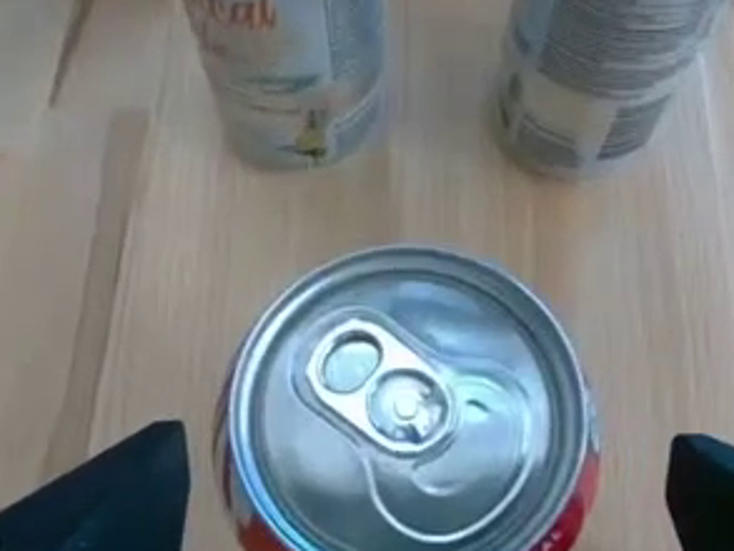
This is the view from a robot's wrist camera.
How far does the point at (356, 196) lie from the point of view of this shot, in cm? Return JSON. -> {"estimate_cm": 27.9}
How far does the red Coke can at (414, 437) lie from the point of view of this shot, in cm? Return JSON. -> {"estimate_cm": 12.1}
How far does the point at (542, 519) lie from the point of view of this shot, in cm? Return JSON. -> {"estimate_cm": 11.5}
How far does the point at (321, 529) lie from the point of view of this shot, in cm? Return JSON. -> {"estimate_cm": 11.6}
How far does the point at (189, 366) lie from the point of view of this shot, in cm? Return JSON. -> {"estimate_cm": 25.5}
